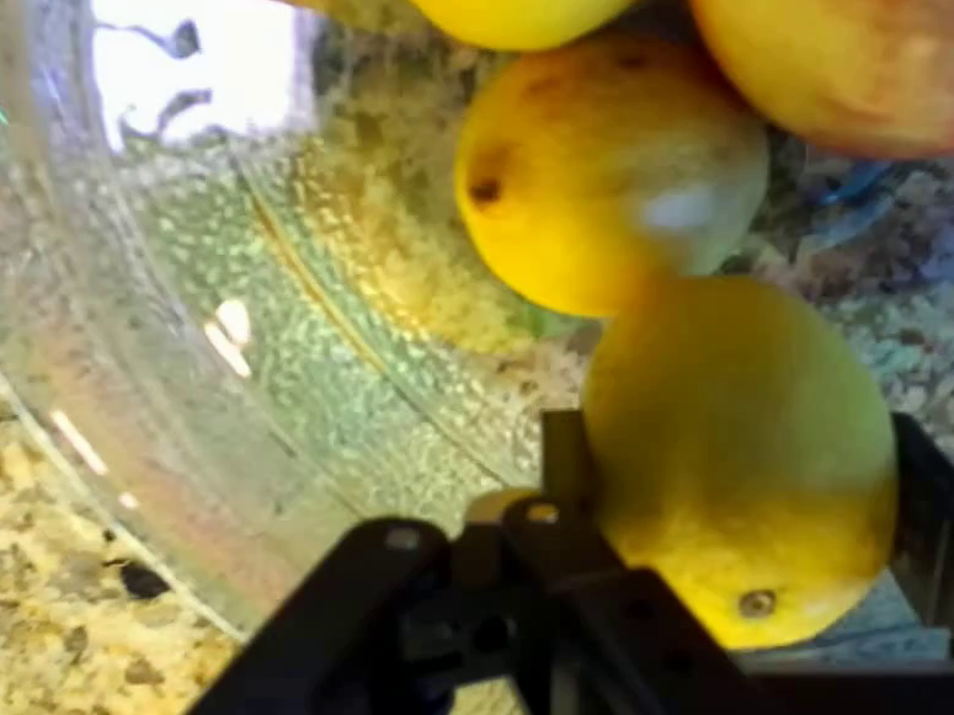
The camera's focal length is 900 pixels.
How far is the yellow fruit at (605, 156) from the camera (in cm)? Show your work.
True size ≈ 4.5 cm
Opposite edges: (559, 50), (656, 271)
Size in the image = √((656 − 559)² + (271 − 50)²) = 241 px
Depth = focal length × true size ÷ size in the image = 900 × 4.5 ÷ 241 = 16.8 cm
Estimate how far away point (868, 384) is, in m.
0.153
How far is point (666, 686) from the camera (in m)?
0.084
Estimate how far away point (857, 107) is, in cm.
15.0
